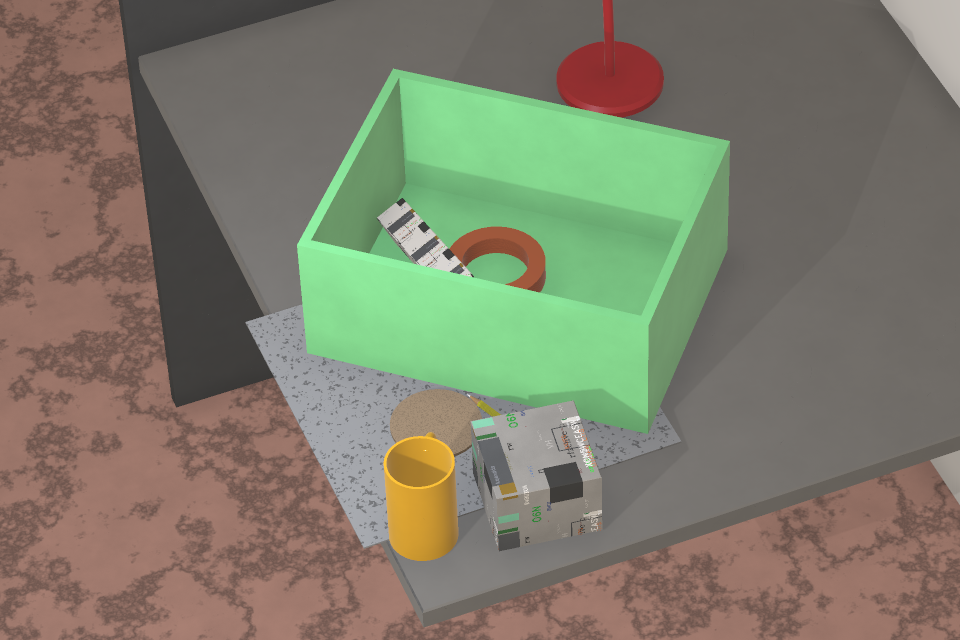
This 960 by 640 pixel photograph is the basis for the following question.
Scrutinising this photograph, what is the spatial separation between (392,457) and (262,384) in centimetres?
110.3

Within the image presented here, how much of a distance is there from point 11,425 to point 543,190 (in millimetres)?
1017

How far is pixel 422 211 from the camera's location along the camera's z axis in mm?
4258

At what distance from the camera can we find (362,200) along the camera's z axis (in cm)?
414.2

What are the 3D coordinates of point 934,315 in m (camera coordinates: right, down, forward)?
(0.510, -0.005, 4.124)

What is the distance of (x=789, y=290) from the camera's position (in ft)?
13.641

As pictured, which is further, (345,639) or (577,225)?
(345,639)

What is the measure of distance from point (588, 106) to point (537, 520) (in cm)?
67.3

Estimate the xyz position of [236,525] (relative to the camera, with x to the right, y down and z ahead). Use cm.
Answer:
(-31.6, 26.7, 476.6)

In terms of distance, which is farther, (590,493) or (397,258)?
(397,258)

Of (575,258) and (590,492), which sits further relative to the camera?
(575,258)

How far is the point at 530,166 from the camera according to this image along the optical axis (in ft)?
13.782

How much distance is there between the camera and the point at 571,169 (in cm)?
418.1

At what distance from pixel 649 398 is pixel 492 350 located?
17.9cm

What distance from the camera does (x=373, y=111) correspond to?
4133 mm

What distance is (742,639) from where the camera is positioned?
460.8cm

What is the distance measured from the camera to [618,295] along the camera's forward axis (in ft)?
13.626

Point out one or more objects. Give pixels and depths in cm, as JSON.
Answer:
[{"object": "mug", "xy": [421, 497], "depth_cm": 381.9}, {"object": "coaster", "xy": [436, 418], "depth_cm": 402.9}]
